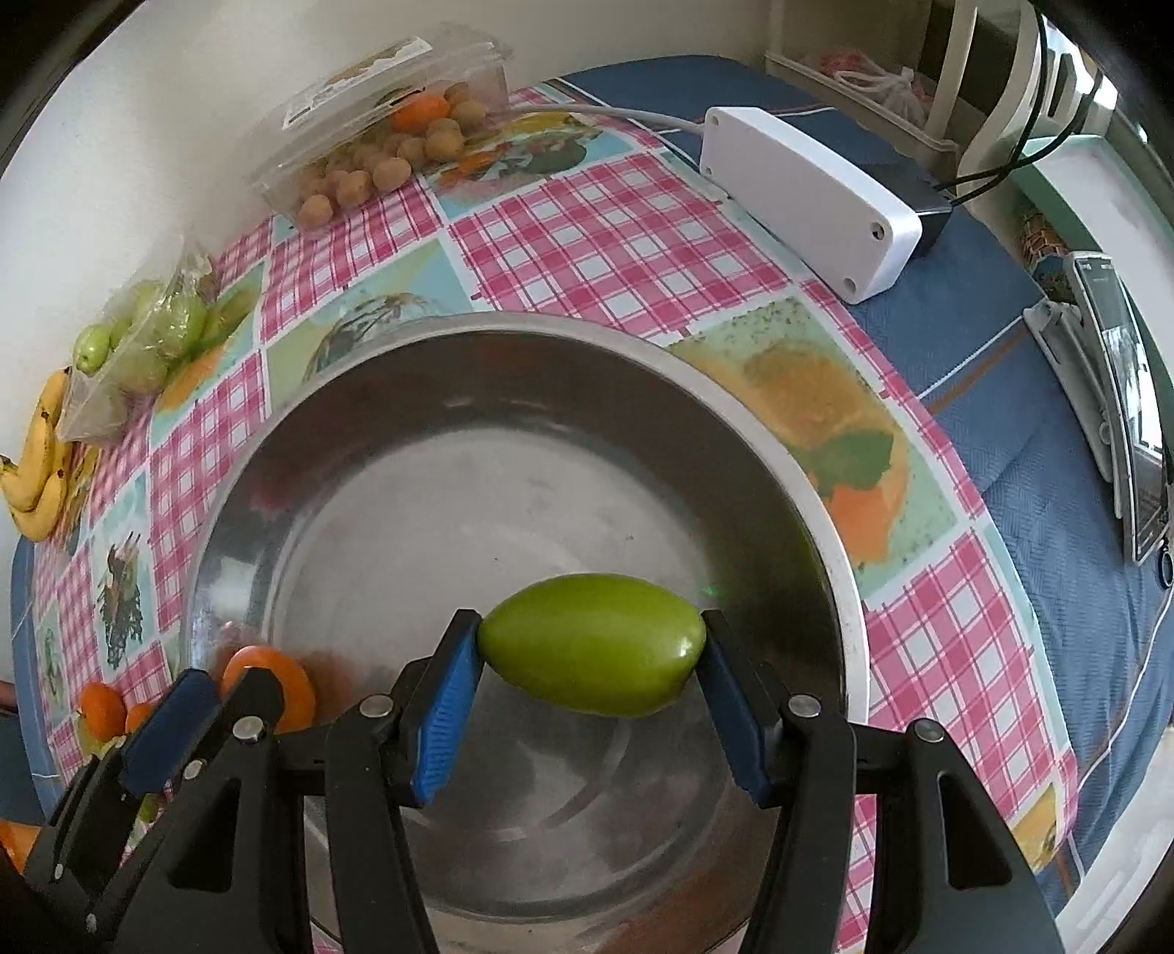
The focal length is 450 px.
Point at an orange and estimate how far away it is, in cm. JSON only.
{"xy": [295, 684], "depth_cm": 12.0}
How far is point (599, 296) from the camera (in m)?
0.168
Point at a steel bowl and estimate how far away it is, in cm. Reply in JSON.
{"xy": [462, 461], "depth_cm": 15.1}
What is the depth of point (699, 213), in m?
0.176
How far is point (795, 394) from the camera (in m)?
0.146
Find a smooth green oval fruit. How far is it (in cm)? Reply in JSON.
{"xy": [601, 643], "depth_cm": 9.4}
